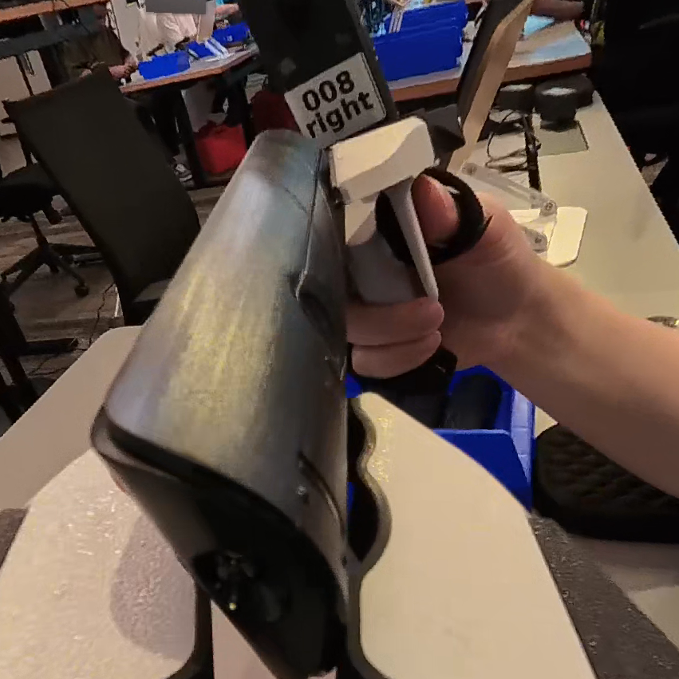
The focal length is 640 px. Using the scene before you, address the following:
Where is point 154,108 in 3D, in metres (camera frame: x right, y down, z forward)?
(-1.296, -1.490, 4.566)

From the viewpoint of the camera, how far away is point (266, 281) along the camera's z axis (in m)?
0.101

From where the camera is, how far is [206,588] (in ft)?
0.242

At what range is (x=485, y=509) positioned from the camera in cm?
9.6

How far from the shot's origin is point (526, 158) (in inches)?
55.00

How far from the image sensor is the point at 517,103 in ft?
5.632

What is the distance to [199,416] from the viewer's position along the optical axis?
0.067 metres

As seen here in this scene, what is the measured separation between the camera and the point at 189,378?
0.072 metres

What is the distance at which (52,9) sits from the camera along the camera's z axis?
2.532m

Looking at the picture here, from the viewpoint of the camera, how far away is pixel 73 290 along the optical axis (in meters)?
3.222
